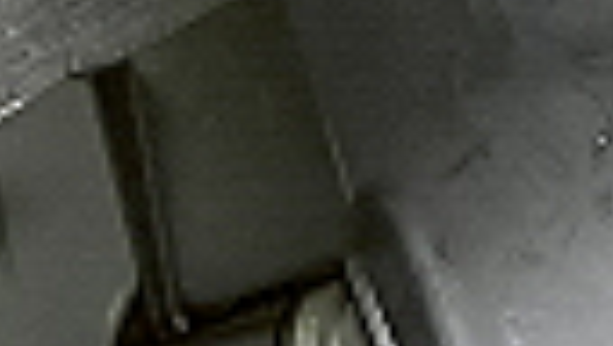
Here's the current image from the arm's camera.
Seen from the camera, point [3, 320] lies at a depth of 579 mm.
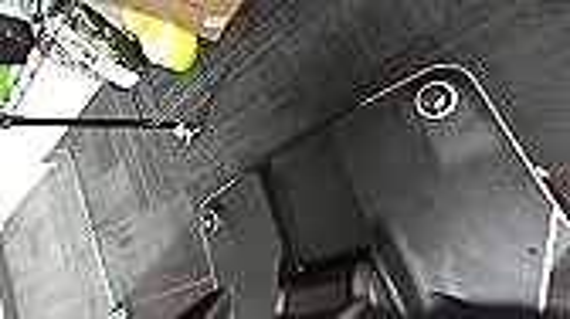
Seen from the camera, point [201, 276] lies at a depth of 1142 mm.
